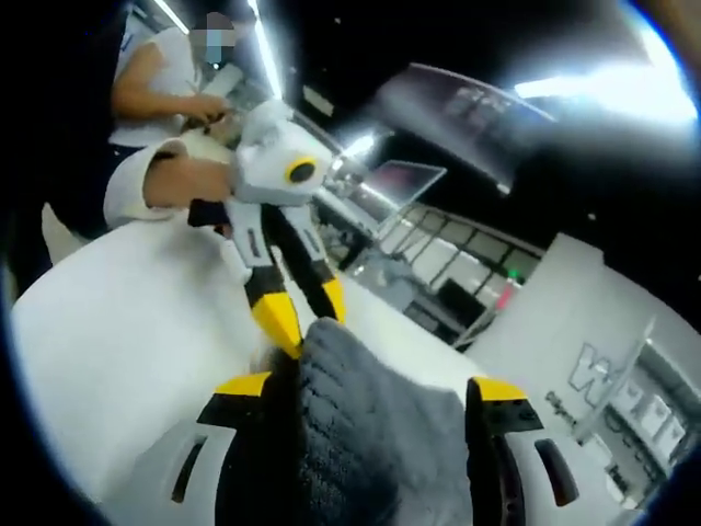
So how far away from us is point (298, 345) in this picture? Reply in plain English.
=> The depth is 16.1 centimetres.
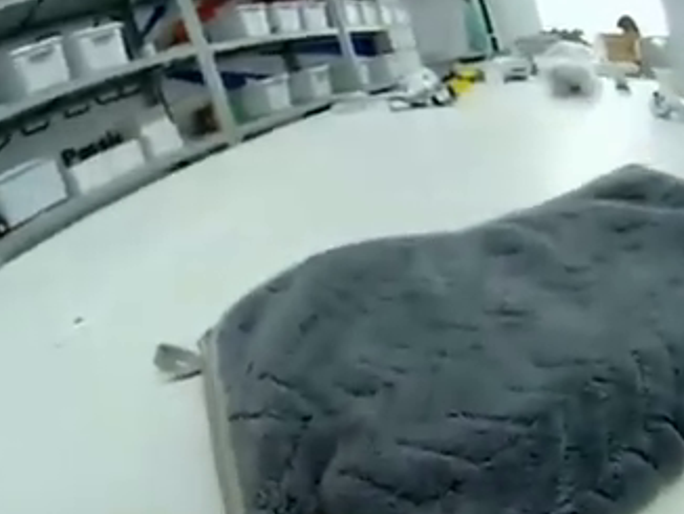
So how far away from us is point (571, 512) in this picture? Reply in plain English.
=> The depth is 10.6 centimetres.
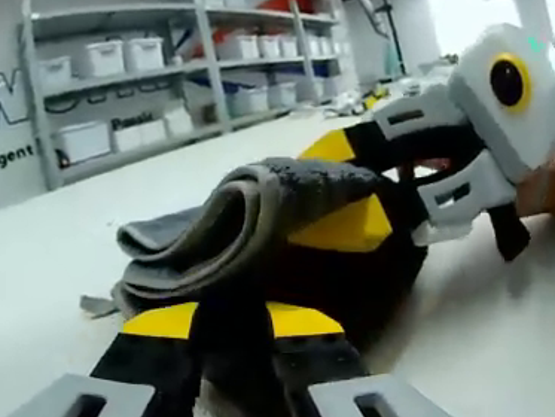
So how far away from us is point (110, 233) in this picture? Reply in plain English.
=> The depth is 41.6 centimetres.
